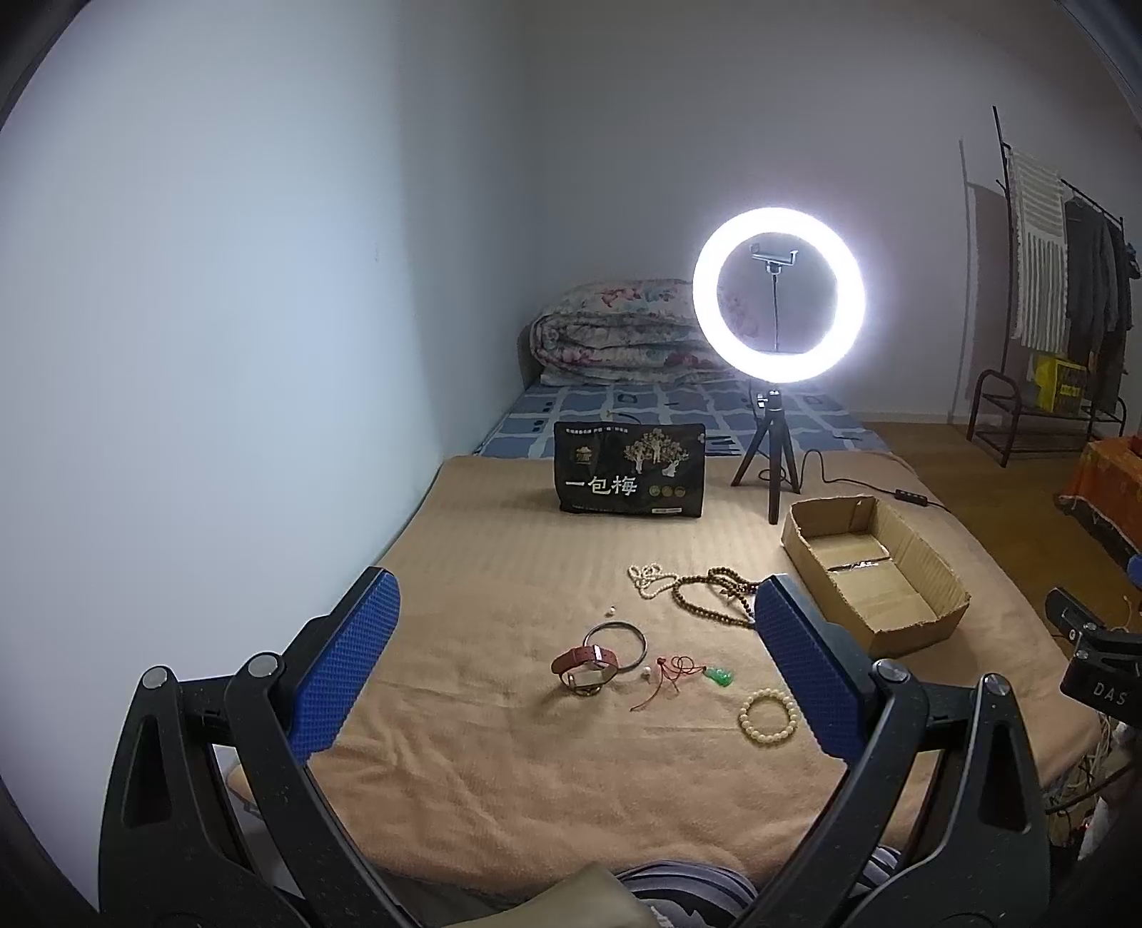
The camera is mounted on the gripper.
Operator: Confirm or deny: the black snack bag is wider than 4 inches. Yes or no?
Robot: Yes
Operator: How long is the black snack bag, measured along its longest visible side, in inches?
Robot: 9.1 inches
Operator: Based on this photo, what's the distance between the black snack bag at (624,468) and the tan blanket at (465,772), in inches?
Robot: 19.0 inches
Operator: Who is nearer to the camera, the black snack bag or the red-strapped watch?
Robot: The red-strapped watch
